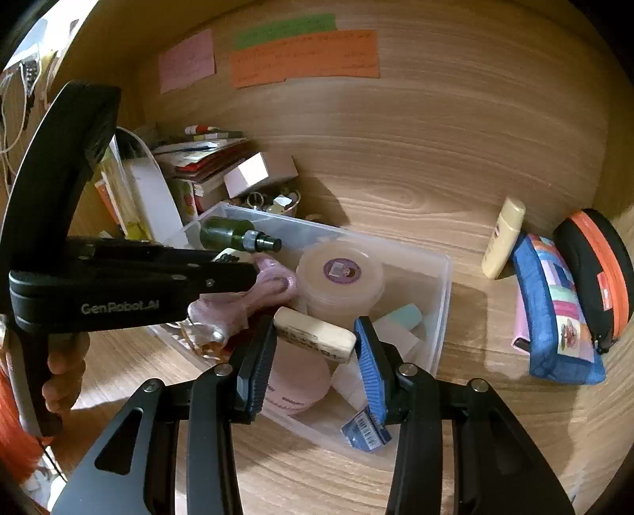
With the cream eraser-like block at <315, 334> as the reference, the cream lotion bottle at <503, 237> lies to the right in the picture.
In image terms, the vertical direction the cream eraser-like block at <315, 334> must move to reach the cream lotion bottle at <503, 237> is up.
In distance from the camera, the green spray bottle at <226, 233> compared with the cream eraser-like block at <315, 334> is farther.
